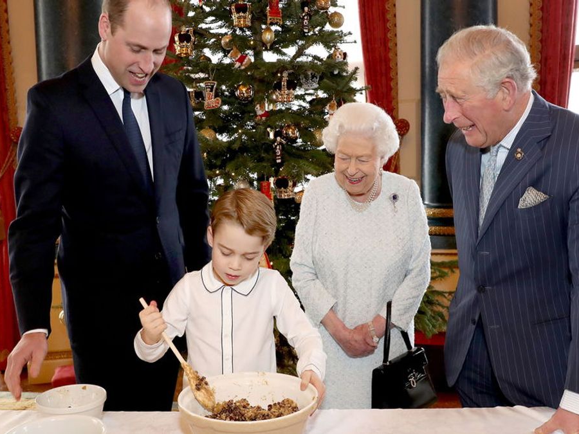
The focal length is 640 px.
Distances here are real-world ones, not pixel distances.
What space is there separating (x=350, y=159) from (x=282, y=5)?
168 cm

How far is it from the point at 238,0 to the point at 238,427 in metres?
2.82

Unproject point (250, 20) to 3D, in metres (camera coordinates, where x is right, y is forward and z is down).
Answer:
(-0.21, 3.52, -1.08)

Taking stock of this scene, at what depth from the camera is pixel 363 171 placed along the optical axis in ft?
7.29

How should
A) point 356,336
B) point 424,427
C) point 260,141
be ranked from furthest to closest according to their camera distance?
point 260,141 → point 356,336 → point 424,427

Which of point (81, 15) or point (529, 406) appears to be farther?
point (81, 15)

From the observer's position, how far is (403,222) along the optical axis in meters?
2.32

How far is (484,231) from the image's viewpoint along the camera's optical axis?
172cm

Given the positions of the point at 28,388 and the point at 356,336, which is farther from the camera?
the point at 28,388

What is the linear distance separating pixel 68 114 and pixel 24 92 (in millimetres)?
4177

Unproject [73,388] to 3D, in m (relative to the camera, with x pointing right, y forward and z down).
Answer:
(-0.53, 1.57, 0.42)

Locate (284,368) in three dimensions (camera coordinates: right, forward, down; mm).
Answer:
(-27, 3654, 871)

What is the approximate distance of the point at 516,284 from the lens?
170 cm

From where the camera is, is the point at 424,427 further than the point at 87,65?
No

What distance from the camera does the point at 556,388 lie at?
170 centimetres

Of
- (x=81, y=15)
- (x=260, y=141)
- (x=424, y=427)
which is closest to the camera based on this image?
(x=424, y=427)

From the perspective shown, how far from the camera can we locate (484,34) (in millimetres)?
1644

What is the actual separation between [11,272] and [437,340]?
3384 mm

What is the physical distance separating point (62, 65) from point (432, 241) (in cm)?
325

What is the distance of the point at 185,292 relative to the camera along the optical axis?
1.79 meters

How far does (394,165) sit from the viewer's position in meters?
5.46

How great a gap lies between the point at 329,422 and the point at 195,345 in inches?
18.2

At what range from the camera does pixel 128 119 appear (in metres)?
1.92
